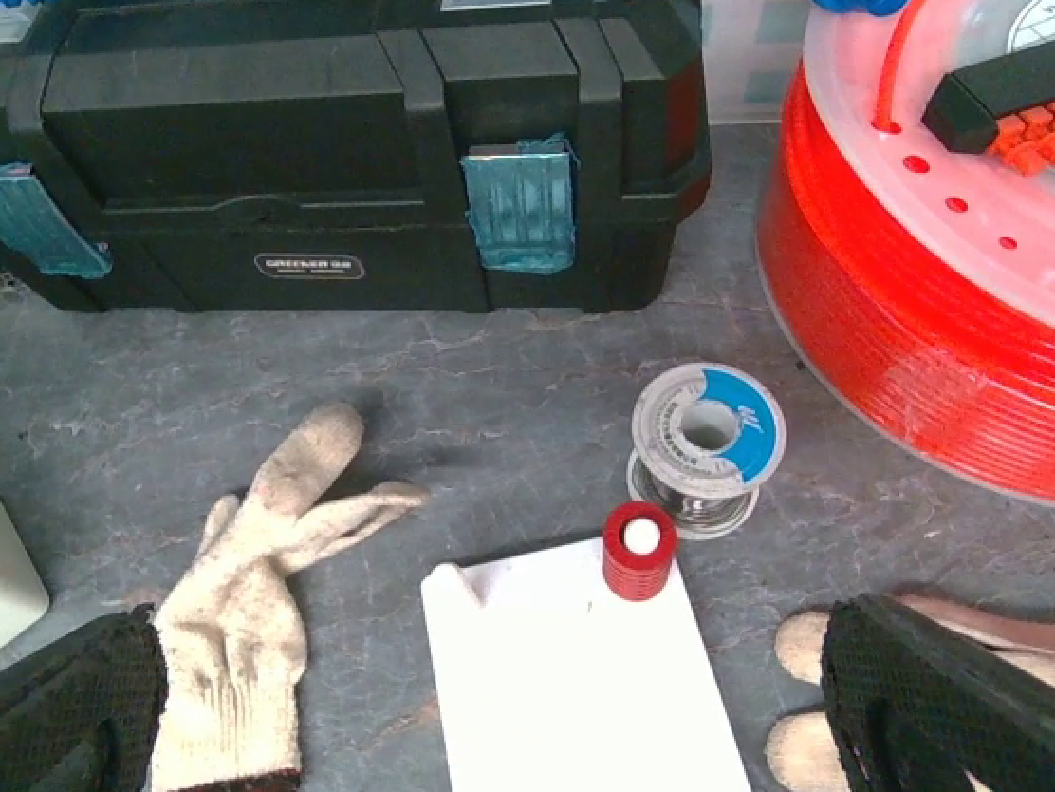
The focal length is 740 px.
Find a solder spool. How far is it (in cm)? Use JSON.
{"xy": [708, 430], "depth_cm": 32.0}
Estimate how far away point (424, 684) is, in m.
0.342
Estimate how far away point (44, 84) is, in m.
0.312
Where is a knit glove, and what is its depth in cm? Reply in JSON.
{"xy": [232, 631], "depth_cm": 34.1}
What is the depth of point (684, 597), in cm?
33.0
